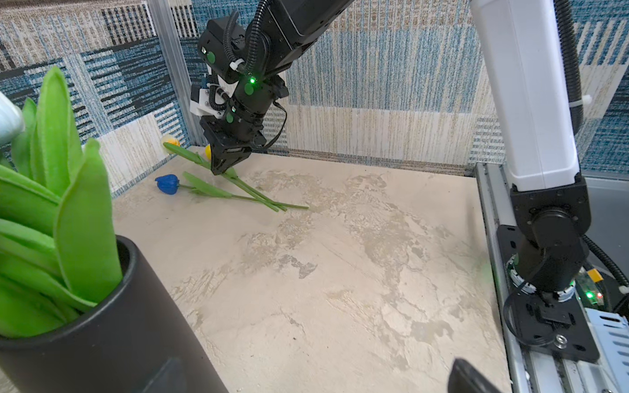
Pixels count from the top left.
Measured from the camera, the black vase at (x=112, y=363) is 6 inches away.
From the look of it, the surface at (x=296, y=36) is 14 inches from the camera.
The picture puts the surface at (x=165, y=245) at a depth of 19 inches.
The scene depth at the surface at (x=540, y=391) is 11 inches.
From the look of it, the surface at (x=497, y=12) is 10 inches from the camera.
